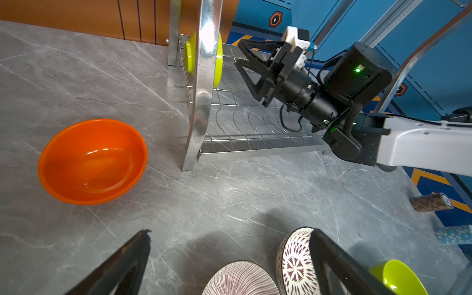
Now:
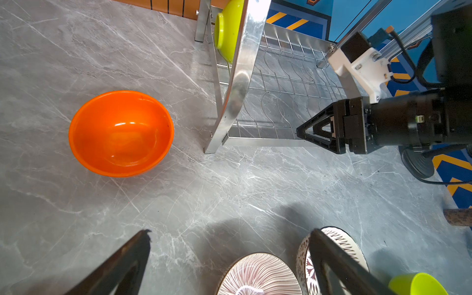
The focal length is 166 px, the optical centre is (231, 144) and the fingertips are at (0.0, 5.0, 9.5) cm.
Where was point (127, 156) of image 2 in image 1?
[101, 183]
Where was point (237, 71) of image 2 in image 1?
[198, 92]
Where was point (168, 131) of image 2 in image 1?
[142, 153]
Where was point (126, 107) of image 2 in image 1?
[98, 135]
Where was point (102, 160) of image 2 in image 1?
[75, 189]
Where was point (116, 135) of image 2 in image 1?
[90, 163]
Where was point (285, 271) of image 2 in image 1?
[263, 276]
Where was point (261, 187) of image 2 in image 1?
[239, 198]
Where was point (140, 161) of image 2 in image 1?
[115, 185]
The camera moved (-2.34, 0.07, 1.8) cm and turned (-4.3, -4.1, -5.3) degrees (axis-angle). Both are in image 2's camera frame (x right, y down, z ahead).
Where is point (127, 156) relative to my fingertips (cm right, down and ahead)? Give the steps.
Match in image 1: (101, 183)
Lens distortion: small
Corrected for the turn = (101, 183) rotated by (4.3, 4.1, 5.3) degrees = (118, 158)
Shift in x = 118 - 127 = -9 px, too small to triangulate
Estimated depth: about 22.6 cm
Right of the camera = (x - centre x) * depth / focal length = (127 - 231) * 22.6 / 166 = -14.2 cm
Down from the camera = (y - centre y) * depth / focal length = (156 - 144) * 22.6 / 166 = 1.6 cm
From the fingertips = (right, down, depth) - fingertips = (-14.2, 1.6, 22.6) - (0.0, 5.0, 9.5) = (-14.2, -3.4, 13.1) cm
Between the fingers? no
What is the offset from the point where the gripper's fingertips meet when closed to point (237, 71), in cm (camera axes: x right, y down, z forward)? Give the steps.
Match in image 1: (198, 92)
Lens distortion: small
Corrected for the turn = (198, 92) rotated by (4.3, 4.1, 5.3) degrees = (215, 76)
Shift in x = 215 - 237 = -22 px
Pixels from centre = 215 - 231 = -16 px
Depth = (focal length * move right - pixels from centre * move ahead) / shift = (166 * (-2.34) - (-16) * 1.8) / (-22) = (-388.44 - (-28.8)) / (-22) = -359.64 / (-22) = 16.3 cm
Right of the camera: about 0.6 cm
Down from the camera: about -6.7 cm
From the fingertips = (right, down, depth) - fingertips = (0.6, -6.7, 16.3) - (0.0, 5.0, 9.5) = (0.6, -11.7, 6.8) cm
Between the fingers? no
